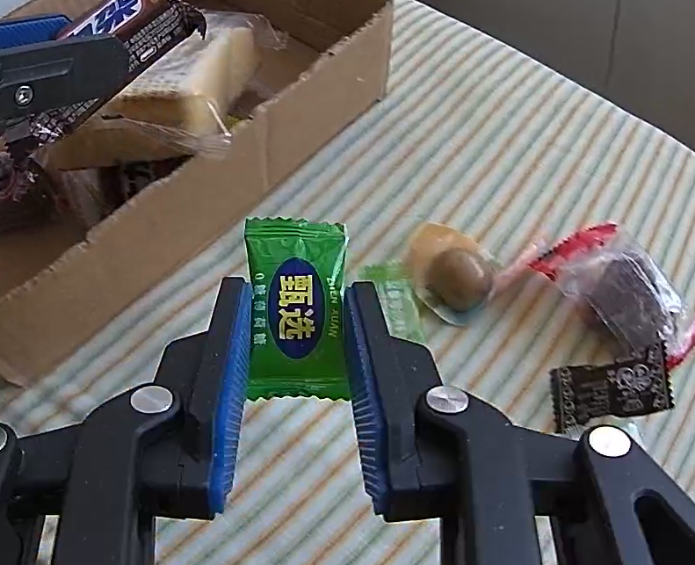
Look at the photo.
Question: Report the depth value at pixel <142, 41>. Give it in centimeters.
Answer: 14.3 cm

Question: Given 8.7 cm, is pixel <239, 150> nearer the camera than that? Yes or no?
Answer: no

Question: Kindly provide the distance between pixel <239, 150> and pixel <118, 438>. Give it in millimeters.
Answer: 156 mm

